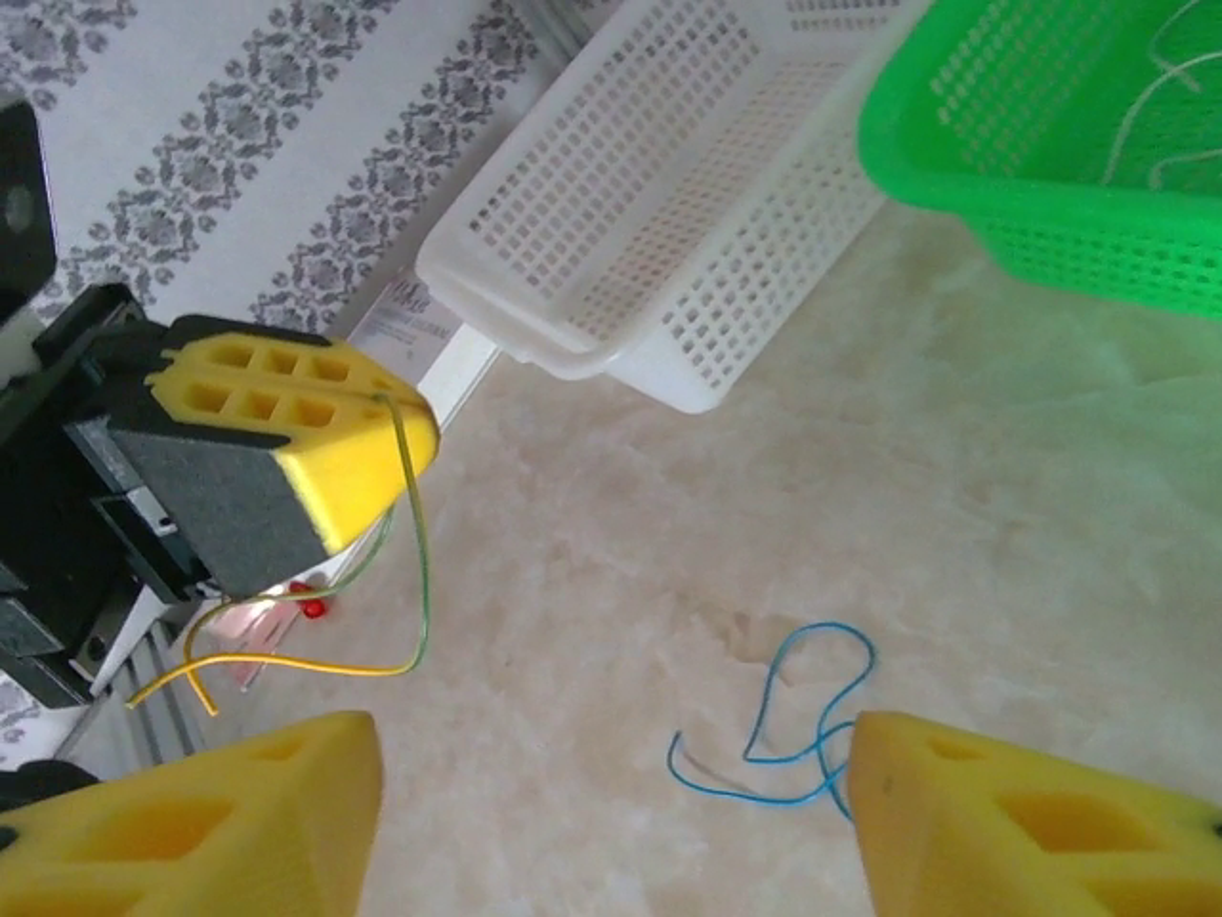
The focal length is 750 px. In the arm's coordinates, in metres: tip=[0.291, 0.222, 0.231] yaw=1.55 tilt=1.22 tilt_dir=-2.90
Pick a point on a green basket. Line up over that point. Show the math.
Green basket: pixel (995, 115)
Spot straight below the gripper: below the image
Gap right in the image ≈ 0.107 m
Gap up in the image ≈ 0.316 m
Image right, in the arm's axes = (cos(yaw), sin(yaw)) = (cos(1.55), sin(1.55)) = (0.021, 1.000)
Image up, in the arm's axes = (-sin(yaw), cos(yaw)) = (-1.000, 0.021)
Move = gap right · image right + gap up · image up = 0.107 · (0.021, 1.000) + 0.316 · (-1.000, 0.021) = (-0.314, 0.114) m
Target = tip + move = (0.291, 0.222) + (-0.314, 0.114) = (-0.023, 0.336) m
Length of the move = √((-0.314)² + 0.114²) = 0.334 m
Lined up already (within 0.02 m)? 0.334 ≥ 0.02, so no
